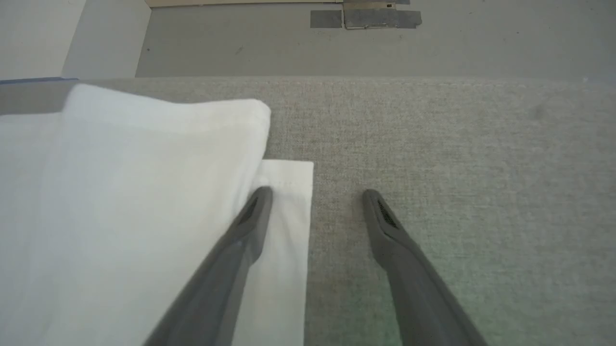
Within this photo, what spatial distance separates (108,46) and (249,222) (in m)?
0.612

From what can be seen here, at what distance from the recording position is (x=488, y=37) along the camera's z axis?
0.526 metres

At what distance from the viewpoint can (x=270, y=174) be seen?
0.342 ft

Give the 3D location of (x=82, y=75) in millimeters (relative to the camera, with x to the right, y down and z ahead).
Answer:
(-415, -179, 419)

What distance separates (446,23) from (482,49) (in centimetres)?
10.1

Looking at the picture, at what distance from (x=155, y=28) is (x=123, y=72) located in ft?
0.465

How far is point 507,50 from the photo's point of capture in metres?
0.521

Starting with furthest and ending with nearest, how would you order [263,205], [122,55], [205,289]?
[122,55], [263,205], [205,289]

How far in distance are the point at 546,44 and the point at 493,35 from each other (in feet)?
0.420

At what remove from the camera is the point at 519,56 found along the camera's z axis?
0.519 m

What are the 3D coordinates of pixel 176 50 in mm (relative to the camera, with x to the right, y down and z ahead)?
(-311, -289, 553)

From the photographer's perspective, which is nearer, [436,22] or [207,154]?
[207,154]

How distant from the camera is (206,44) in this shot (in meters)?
0.550

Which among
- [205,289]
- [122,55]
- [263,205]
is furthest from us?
[122,55]

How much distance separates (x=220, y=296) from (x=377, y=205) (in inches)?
2.40

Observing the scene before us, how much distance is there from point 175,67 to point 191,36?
83 mm

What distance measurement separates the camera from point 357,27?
1.757 ft

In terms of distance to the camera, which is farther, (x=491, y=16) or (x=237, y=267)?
(x=491, y=16)

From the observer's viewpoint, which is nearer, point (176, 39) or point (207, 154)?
point (207, 154)

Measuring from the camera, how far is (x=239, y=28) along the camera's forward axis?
21.60 inches

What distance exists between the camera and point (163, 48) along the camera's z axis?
555mm

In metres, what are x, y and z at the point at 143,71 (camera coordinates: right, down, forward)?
(-0.392, -0.239, 0.555)

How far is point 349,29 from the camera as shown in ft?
1.765
